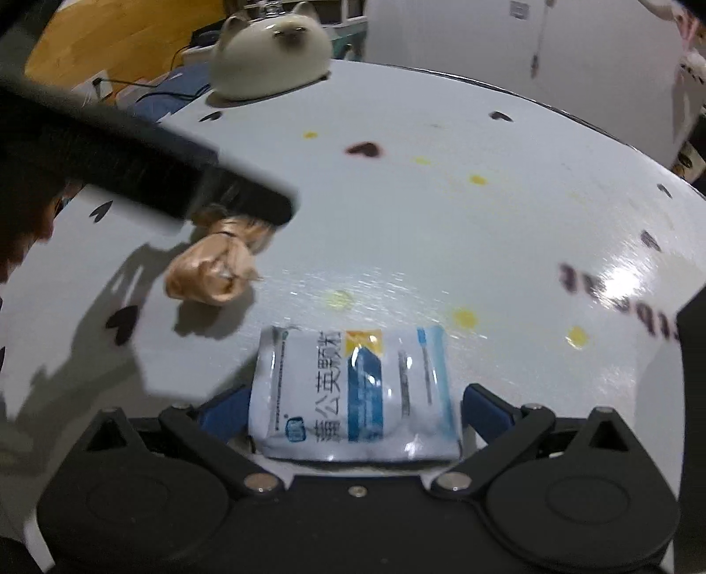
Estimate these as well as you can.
larger camera distance point <274, 541> or point <158, 372>: Point <158, 372>.
point <530, 409> depth: 0.087m.
depth reading for point <267, 443>: 0.122m.
